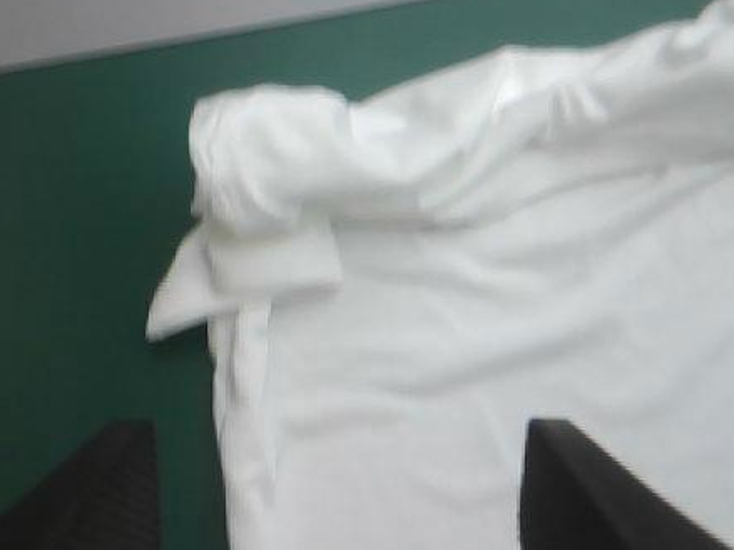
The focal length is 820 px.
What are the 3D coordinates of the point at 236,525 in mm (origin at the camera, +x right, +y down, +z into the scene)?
(-60, 116, 383)

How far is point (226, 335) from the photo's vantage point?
0.43 metres

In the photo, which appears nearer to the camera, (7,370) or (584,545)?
(584,545)

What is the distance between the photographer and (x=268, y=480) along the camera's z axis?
0.39m

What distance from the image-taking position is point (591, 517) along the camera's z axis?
0.306ft

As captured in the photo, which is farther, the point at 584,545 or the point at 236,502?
the point at 236,502

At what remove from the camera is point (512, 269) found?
44.8 cm

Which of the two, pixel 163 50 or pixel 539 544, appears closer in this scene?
pixel 539 544

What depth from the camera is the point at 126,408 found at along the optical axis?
411 millimetres

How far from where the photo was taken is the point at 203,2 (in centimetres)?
51.9

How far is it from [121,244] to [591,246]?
25.5 cm

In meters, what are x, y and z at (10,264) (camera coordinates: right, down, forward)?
(-0.192, -0.005, 0.440)

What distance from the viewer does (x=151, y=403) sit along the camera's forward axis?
41.2 centimetres

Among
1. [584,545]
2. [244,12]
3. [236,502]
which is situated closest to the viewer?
[584,545]

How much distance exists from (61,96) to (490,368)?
0.30 metres

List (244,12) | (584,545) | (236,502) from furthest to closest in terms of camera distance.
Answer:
(244,12) > (236,502) > (584,545)

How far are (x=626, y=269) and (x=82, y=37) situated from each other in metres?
0.35

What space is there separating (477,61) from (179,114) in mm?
176

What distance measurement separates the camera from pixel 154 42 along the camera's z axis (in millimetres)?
506

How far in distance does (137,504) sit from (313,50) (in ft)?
1.43

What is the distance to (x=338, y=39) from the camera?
51.2cm

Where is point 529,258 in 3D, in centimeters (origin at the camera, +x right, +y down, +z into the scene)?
(8.7, -0.9, 44.8)

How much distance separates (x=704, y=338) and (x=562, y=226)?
0.300ft
